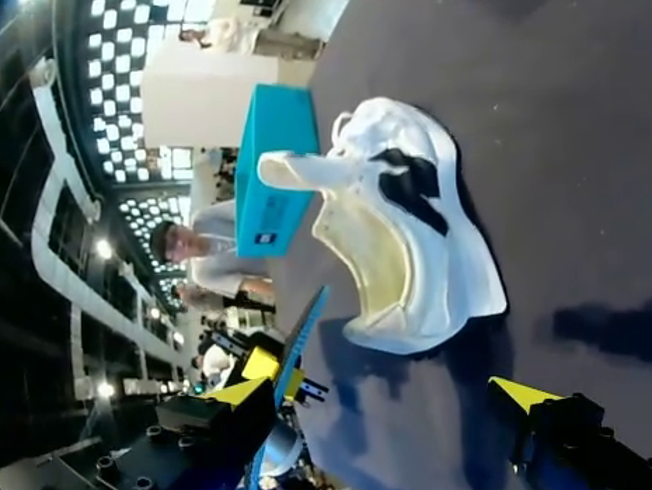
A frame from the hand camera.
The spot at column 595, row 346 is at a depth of 12.4 cm.
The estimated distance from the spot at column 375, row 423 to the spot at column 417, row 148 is 39.5 cm.
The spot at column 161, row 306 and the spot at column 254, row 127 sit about 771.8 cm from each other.
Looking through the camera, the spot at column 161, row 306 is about 679.1 cm away.
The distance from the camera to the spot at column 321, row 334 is 58.9 cm.
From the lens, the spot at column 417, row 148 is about 24.9 cm away.
